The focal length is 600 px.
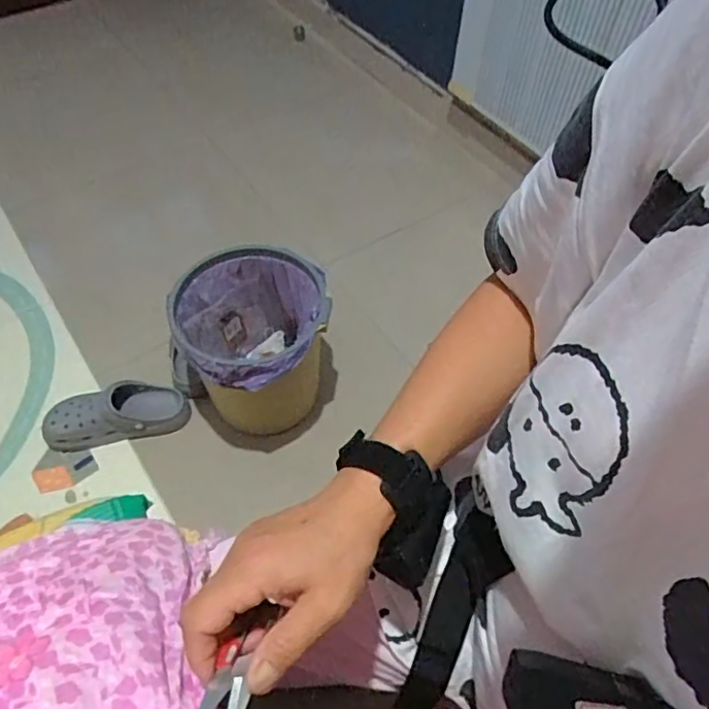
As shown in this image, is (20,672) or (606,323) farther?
(20,672)

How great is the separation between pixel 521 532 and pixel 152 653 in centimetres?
22.4

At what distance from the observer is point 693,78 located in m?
0.24

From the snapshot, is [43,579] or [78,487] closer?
[43,579]

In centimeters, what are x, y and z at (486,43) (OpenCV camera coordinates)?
(32.2, -75.6, 144.7)

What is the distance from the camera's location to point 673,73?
24.8 centimetres

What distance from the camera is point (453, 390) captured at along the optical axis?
1.298ft

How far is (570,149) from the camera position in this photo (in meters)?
0.31

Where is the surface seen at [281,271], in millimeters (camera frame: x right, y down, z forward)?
(-132, -151, 1081)

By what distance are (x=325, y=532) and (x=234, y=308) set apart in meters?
0.80

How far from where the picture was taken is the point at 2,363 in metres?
1.21

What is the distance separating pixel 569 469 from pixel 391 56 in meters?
1.92

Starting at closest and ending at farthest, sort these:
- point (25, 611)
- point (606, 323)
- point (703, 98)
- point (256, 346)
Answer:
point (703, 98) < point (606, 323) < point (25, 611) < point (256, 346)

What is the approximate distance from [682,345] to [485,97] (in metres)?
1.43

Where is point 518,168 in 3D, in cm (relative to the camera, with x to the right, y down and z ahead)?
(42.6, -48.2, 154.1)

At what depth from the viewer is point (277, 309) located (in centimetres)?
113.4

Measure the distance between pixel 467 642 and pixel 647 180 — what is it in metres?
0.34

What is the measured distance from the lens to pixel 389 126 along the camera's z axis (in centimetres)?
175.8

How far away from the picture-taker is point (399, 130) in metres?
1.75

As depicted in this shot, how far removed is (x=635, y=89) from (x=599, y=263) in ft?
0.28

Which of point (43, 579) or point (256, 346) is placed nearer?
point (43, 579)

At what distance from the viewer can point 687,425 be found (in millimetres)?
247

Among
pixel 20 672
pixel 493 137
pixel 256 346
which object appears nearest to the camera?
pixel 20 672
